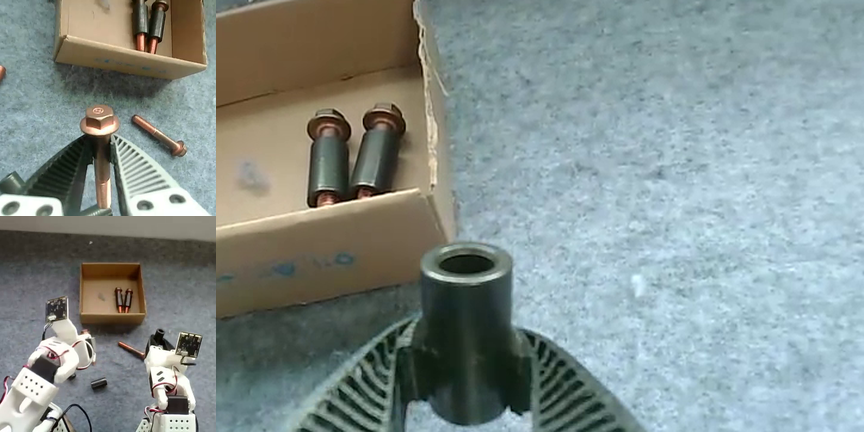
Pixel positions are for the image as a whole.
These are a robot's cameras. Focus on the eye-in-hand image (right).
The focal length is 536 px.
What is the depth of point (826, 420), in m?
0.166
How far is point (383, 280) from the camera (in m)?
0.216
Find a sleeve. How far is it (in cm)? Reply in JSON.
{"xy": [466, 290], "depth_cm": 9.8}
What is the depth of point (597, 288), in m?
0.205
